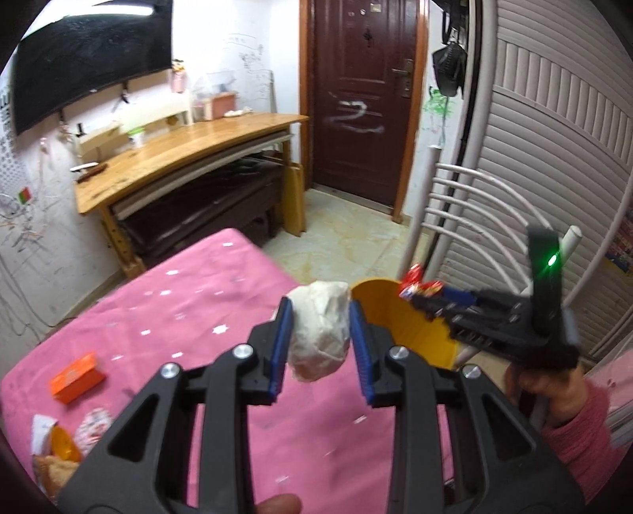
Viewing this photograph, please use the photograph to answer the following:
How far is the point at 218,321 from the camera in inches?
9.26

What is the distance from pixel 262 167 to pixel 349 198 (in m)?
0.900

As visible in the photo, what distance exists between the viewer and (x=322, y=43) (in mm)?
1293

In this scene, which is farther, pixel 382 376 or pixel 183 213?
pixel 183 213

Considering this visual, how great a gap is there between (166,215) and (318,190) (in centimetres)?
140.7

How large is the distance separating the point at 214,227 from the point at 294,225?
2.036ft

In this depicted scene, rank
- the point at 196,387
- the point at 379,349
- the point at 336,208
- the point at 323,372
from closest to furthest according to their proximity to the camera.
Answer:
the point at 196,387 < the point at 379,349 < the point at 323,372 < the point at 336,208

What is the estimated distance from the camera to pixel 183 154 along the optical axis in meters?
0.715

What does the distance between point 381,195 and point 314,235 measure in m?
0.619

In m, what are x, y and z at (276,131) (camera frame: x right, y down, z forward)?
(-0.216, -0.594, 1.109)

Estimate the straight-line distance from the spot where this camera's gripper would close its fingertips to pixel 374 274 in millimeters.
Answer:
1253

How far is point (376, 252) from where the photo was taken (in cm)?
148.0

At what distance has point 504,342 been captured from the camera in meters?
0.130

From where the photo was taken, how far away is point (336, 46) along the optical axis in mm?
1266

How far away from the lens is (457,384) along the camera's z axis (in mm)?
62

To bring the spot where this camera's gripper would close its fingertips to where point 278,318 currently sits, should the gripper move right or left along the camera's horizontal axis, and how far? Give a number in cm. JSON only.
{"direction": "left", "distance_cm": 1.8}

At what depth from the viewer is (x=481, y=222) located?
2.604 ft

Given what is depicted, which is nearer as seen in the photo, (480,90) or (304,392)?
(304,392)

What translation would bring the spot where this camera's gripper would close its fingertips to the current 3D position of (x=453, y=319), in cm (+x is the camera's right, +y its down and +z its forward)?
(11.0, 2.2, 4.2)

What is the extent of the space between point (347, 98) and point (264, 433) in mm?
1827

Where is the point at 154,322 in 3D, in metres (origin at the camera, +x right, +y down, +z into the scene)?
(-0.189, 0.084, 0.224)

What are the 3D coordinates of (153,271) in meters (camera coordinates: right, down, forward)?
(-0.232, 0.030, 0.282)

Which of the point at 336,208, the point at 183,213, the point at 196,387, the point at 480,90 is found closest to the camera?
the point at 196,387

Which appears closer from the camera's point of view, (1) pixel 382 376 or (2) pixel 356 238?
(1) pixel 382 376

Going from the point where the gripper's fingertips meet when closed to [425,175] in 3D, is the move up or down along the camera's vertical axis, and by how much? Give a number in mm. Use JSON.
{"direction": "up", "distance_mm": 193}

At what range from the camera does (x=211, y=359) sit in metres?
0.201

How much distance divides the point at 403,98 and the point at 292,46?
3.022 ft
